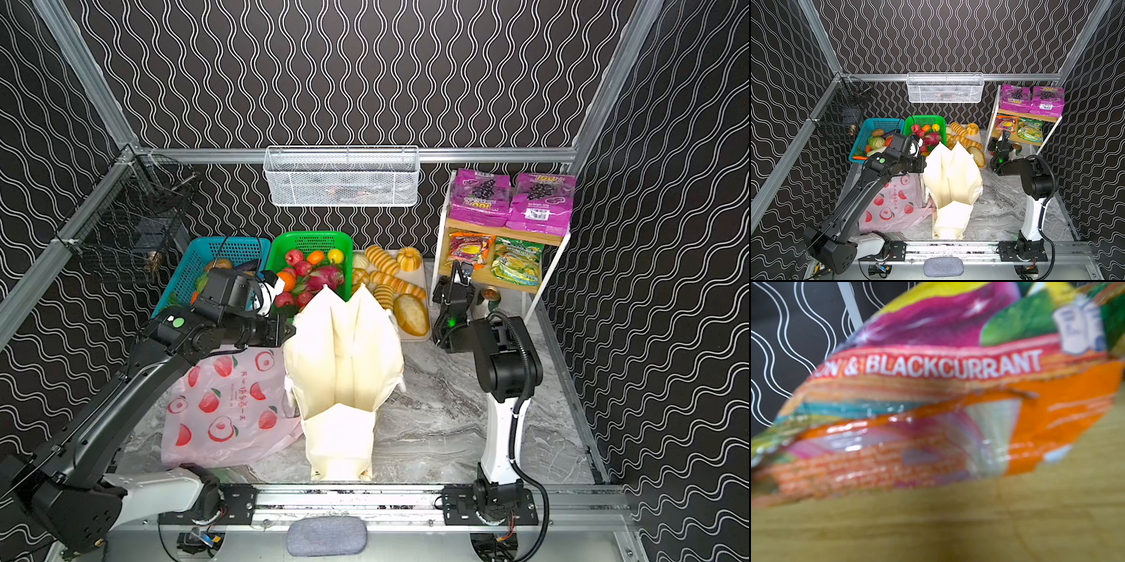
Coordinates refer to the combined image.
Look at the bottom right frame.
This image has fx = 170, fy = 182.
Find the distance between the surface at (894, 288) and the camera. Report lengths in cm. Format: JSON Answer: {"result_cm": 21.8}
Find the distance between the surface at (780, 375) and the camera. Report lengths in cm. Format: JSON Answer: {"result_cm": 21.8}
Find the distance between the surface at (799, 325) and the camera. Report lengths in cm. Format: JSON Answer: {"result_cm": 19.9}
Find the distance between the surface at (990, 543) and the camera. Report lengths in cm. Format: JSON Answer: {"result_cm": 4.2}
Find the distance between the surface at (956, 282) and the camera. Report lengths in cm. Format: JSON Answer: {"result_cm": 5.1}
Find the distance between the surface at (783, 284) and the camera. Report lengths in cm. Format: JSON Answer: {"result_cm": 17.6}
